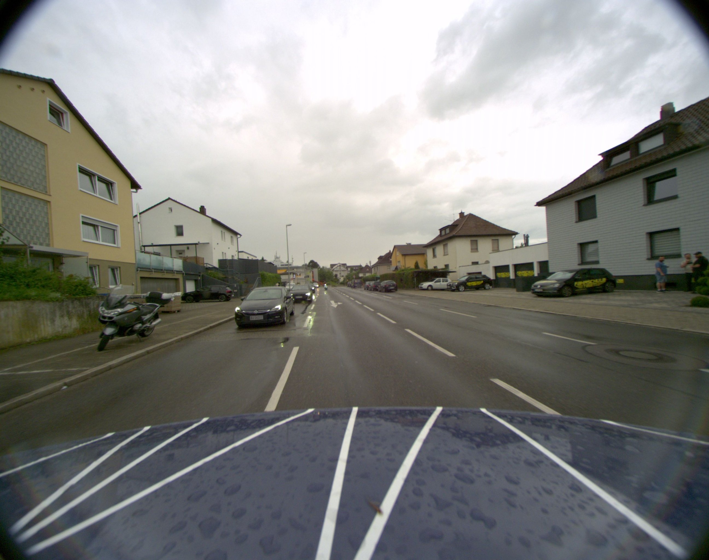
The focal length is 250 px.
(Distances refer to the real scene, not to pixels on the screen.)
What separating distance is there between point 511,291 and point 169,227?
36.2 metres

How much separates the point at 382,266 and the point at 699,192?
210 feet

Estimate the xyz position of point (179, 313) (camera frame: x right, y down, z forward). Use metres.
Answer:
(-9.84, 1.70, 13.85)

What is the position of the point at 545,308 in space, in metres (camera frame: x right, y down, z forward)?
(8.46, 1.17, 11.12)

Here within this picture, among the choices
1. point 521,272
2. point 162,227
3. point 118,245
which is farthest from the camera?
point 162,227

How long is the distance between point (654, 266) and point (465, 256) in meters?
19.9

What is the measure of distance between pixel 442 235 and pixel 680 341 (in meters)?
32.9

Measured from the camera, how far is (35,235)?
12.0 metres

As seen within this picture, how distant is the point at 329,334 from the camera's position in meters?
8.07

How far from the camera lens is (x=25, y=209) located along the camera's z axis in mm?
11113

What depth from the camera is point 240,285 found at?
28215 millimetres

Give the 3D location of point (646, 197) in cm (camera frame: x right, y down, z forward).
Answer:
(1525, -450, 1308)

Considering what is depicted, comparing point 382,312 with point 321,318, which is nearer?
point 321,318

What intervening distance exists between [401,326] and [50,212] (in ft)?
57.4

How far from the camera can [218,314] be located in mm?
13828

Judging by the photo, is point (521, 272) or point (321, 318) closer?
point (321, 318)

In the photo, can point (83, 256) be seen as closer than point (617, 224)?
Yes

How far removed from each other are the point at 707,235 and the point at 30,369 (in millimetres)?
23195

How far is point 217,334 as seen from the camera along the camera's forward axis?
29.2ft

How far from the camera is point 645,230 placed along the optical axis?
13022 millimetres

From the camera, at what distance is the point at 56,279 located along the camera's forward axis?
8476mm

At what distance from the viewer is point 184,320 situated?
11.4m

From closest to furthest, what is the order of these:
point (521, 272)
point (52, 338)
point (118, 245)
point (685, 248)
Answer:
point (52, 338), point (685, 248), point (118, 245), point (521, 272)
